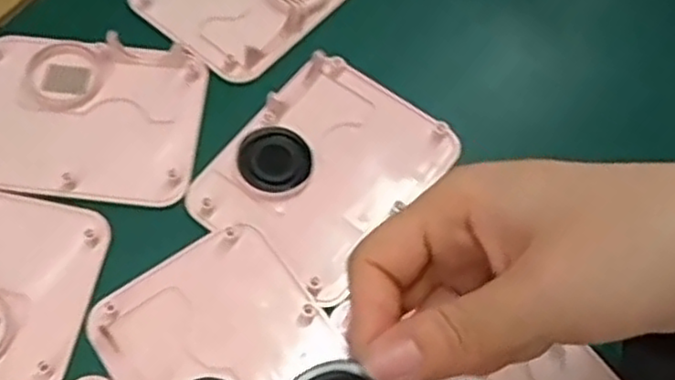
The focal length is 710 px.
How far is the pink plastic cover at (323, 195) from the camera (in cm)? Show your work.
Opposite edges: (346, 62), (208, 231)
True span ≈ 11.2 cm
Span in the image = √((346 - 208)² + (231 - 62)²) = 218 px
Distance = focal length × true span / span in the image = 710 × 11.2 / 218 = 36.5 cm
